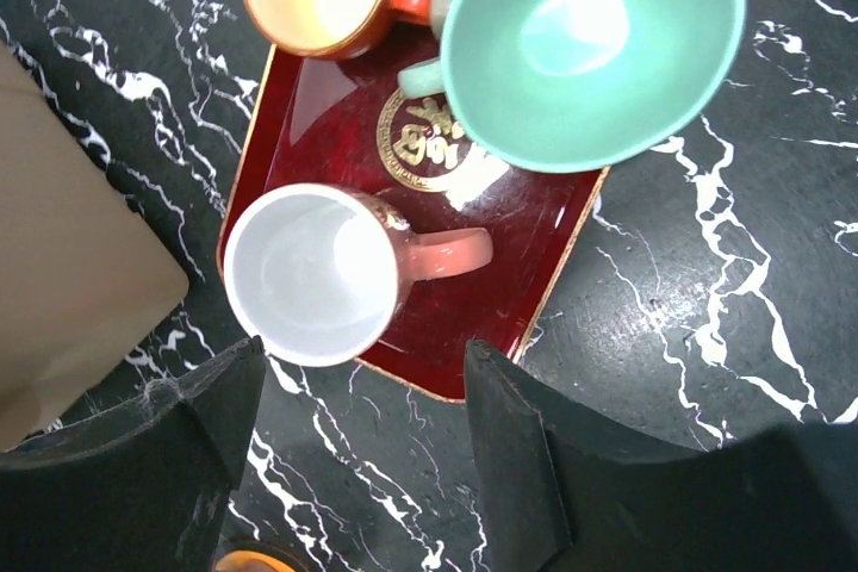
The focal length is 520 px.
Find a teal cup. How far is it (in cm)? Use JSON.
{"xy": [573, 80], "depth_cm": 22.4}
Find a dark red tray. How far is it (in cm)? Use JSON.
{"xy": [339, 131], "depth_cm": 26.7}
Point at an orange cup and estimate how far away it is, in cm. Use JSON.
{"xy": [317, 29], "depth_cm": 20.6}
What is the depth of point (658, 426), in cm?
25.5
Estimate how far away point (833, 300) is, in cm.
22.4
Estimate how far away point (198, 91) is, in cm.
28.6
